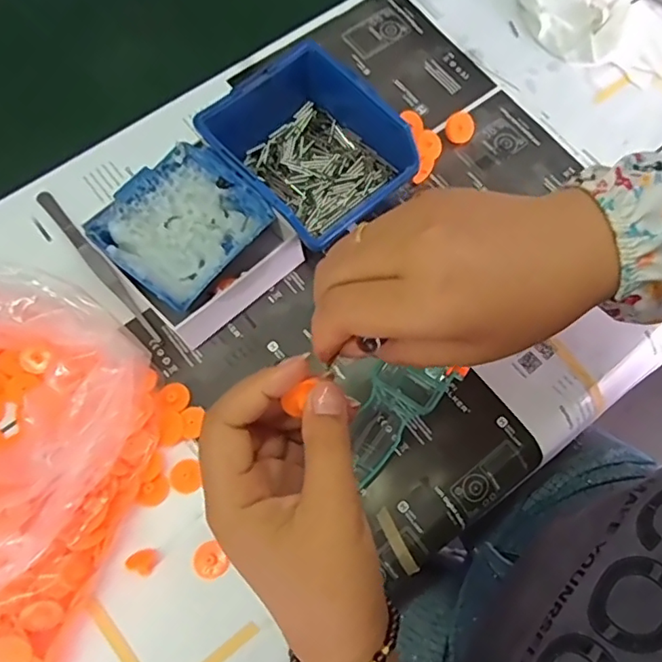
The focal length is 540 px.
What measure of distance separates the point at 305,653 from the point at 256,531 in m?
0.060

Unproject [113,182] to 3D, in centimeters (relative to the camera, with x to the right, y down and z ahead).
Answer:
(-16.7, -11.4, 45.5)

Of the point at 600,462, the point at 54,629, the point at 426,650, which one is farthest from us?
the point at 600,462

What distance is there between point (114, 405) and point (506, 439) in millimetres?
256

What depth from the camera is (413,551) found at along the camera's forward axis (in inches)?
13.43

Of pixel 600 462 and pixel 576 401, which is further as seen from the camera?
pixel 600 462

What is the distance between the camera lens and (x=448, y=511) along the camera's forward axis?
34.8cm

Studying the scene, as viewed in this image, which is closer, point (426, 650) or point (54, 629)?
point (54, 629)

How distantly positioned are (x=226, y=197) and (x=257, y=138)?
73mm

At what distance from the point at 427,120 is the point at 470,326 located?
31.1 cm

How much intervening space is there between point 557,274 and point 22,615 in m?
0.343

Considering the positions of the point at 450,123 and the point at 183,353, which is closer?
the point at 183,353

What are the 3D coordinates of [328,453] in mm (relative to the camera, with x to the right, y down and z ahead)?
(-1, 52, 224)

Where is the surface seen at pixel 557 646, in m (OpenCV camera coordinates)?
(0.095, 0.132, 0.207)

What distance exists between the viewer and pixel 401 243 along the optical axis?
20.9 centimetres

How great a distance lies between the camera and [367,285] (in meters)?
0.218

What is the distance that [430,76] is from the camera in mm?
482

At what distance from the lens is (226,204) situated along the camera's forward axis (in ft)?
1.374

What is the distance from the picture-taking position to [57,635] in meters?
0.327

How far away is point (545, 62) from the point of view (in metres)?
0.481

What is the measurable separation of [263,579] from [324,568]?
26 mm

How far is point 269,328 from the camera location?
40.4 cm

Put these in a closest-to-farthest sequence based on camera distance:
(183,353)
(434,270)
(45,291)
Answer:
1. (434,270)
2. (45,291)
3. (183,353)
